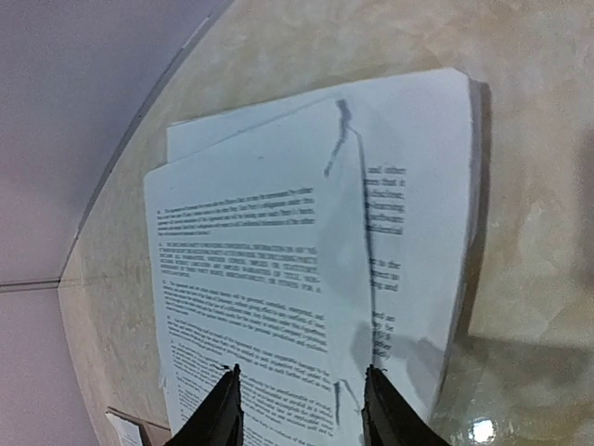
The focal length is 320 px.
Query: Please report the distance between the lens and point (136, 390). Measure in mm. Answer in JSON.
Result: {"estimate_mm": 326}
Query: What's the depth to point (225, 323)? Measure in mm. Answer in JSON.
Result: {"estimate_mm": 192}
Query: Need depth of point (299, 151) from the camera. Measure in mm. Answer in JSON.
Result: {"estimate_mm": 154}
Query: What distance is point (85, 247) from the camera at? Measure in mm. Answer in JSON.
Result: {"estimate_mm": 445}
Query: depth of point (159, 377)
Measure in mm. Answer in JSON.
Result: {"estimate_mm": 272}
Query: If I drew a straight line from point (85, 247) to point (159, 377), how long would it be? Measure in mm. Answer in JSON.
Result: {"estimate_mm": 298}
Query: What's the spatial distance between point (298, 160) and point (241, 49)? Measure in mm. Answer in JSON.
Result: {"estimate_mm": 97}
Query: Which one is more in the foreground, point (241, 49) or point (298, 160)? Answer in JSON.
Result: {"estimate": "point (298, 160)"}
